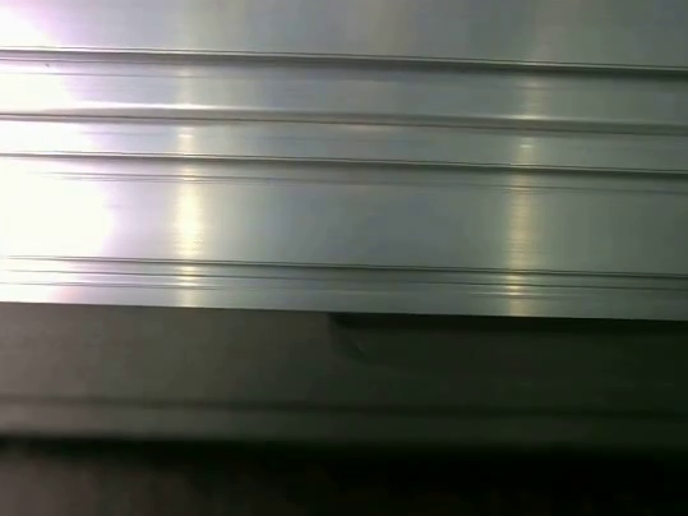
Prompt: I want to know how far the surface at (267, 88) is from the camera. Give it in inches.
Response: 7.9 inches.

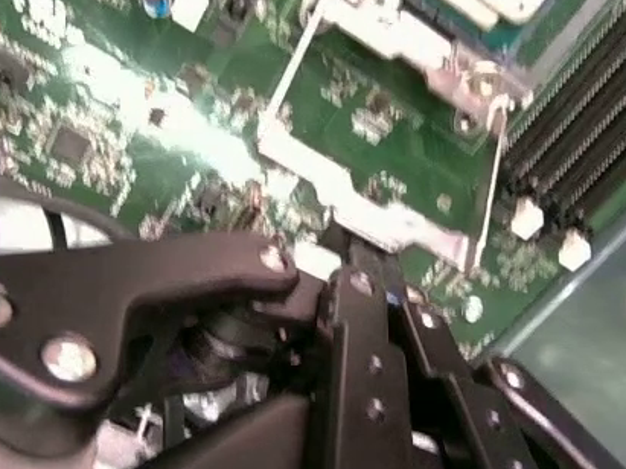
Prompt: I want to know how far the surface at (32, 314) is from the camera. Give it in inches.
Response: 2.9 inches.

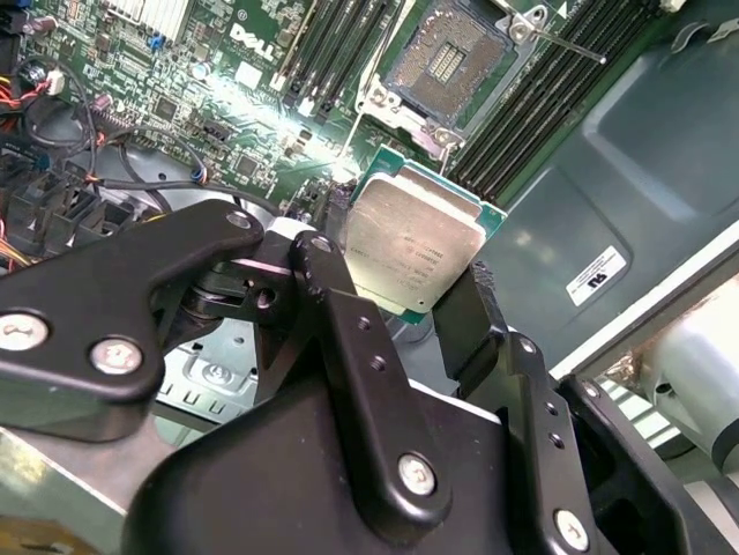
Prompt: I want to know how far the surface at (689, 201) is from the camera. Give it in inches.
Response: 7.5 inches.

